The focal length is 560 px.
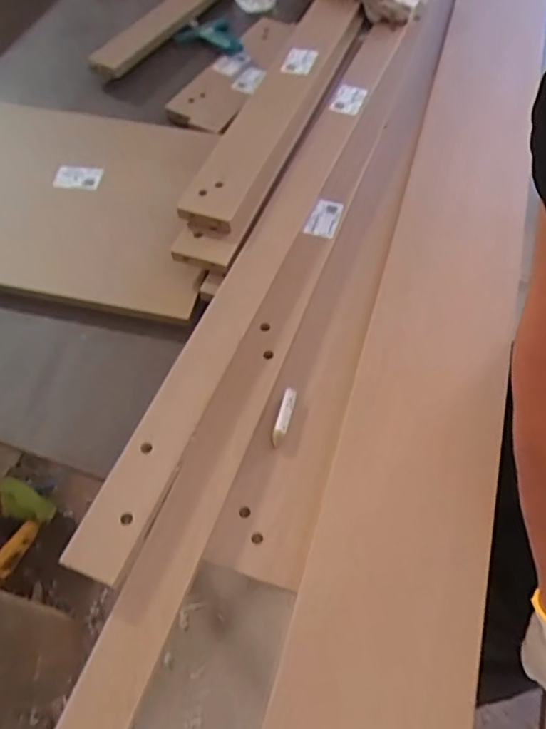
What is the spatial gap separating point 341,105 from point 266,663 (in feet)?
3.241

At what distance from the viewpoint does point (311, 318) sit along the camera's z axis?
0.617m

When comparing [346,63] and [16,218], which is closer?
[16,218]

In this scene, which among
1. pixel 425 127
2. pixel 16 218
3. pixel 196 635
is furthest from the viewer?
pixel 196 635

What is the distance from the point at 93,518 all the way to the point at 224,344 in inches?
8.29

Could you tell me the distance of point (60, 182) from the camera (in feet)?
2.400

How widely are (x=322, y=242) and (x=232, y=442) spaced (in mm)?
273

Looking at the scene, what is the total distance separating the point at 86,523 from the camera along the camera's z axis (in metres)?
0.471

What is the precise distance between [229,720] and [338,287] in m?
0.842

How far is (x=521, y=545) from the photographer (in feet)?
2.114

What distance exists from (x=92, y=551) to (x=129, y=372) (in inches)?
8.47

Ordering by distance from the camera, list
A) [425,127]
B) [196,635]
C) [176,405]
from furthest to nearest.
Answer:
[196,635]
[425,127]
[176,405]

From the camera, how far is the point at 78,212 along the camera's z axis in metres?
0.727

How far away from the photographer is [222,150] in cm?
75.1

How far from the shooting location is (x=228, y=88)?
84.8 centimetres

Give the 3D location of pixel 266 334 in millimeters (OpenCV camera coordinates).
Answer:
(-7, -32, 595)

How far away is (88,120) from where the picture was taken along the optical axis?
0.778 m

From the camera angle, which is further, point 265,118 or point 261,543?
point 265,118

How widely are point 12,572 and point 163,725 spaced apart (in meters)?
0.402

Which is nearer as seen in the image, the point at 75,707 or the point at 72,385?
the point at 75,707

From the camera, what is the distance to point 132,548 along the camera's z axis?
471 millimetres

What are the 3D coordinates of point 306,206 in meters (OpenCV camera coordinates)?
(0.040, -0.192, 0.677)

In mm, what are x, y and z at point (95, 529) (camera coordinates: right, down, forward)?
(-150, 139, 470)
